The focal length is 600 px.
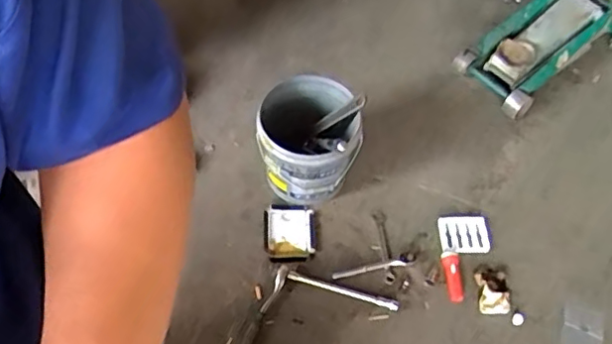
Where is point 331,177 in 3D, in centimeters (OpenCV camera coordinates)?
(6.4, 1.6, 151.3)

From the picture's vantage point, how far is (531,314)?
1506 millimetres

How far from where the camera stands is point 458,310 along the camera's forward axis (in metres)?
1.512

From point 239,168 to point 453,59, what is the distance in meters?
0.737

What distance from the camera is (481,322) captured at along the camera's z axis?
150.5 cm

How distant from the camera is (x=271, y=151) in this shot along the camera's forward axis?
1.481 metres

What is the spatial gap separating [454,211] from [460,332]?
1.097 feet

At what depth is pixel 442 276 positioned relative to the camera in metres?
1.565

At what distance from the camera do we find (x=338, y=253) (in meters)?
1.614

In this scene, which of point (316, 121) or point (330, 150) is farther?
point (316, 121)

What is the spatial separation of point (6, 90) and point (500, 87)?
1.755m

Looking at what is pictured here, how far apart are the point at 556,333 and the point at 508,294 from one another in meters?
0.144

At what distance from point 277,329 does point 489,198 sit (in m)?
0.706

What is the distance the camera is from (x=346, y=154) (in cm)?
145.2

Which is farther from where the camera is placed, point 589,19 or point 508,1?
point 508,1

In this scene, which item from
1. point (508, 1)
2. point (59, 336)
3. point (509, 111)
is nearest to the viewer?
point (59, 336)

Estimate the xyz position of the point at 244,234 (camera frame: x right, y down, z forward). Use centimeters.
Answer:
(-16.3, 16.6, 157.8)

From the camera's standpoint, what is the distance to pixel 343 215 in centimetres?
167.8

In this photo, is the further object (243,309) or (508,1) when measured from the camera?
(508,1)

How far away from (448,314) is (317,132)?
1.900 feet

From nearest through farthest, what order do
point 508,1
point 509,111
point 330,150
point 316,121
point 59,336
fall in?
point 59,336
point 330,150
point 316,121
point 509,111
point 508,1

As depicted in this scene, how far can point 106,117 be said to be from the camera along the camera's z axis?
30.3cm

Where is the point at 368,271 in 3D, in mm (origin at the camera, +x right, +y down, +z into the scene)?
(161, 257, 1554)
